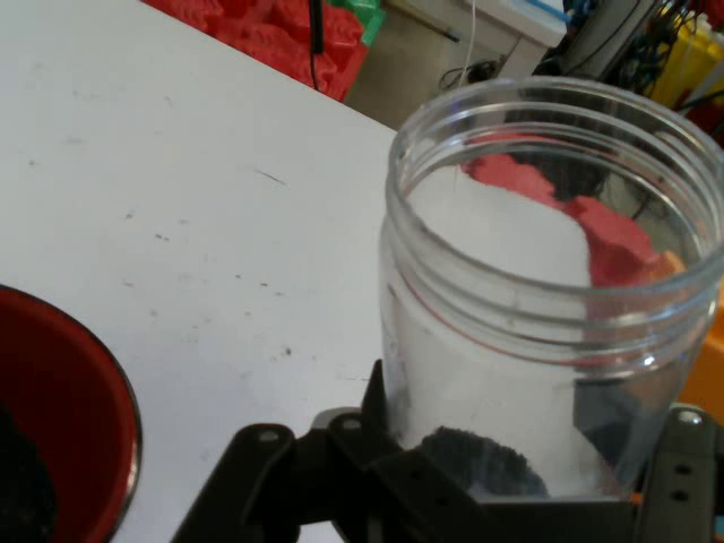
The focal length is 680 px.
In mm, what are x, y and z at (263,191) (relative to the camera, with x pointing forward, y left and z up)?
(516, 75, 60)

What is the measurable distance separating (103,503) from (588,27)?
1801 millimetres

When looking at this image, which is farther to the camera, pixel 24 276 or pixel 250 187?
pixel 250 187

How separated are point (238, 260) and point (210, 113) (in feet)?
0.544

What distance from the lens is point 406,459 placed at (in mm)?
115

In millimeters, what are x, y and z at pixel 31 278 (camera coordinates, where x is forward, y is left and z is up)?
(378, 181, -4)

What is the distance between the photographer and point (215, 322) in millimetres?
409

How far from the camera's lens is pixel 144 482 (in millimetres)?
326

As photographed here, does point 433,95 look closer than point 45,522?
No

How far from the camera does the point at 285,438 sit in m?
0.132

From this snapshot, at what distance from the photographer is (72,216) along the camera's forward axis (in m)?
0.422

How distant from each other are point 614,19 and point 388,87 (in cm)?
59.1

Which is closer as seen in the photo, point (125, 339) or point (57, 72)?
point (125, 339)

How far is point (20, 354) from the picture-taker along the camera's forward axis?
0.989 ft

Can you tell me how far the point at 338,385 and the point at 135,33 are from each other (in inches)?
14.80

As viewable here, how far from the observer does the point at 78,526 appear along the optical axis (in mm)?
258

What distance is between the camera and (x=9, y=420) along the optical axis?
30.7cm

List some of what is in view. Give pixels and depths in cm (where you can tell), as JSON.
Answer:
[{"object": "jar", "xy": [544, 307]}, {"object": "bowl", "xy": [68, 419], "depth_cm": 29.9}]
